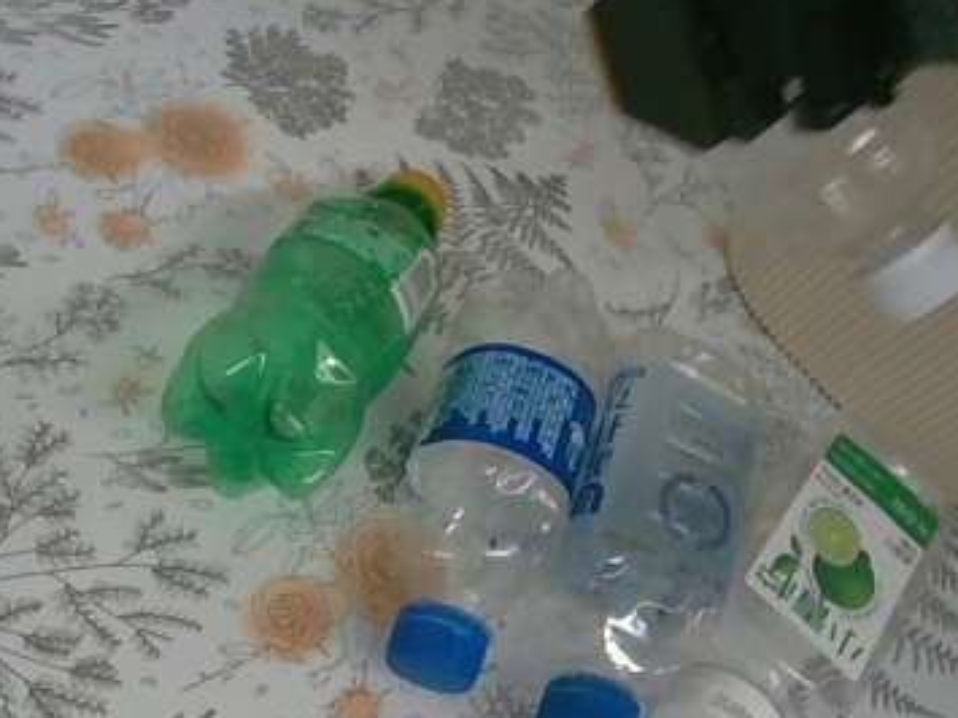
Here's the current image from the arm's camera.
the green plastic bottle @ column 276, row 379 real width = 5.6 centimetres.
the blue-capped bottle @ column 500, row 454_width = 5.4 centimetres.
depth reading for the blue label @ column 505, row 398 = 35.3 centimetres.
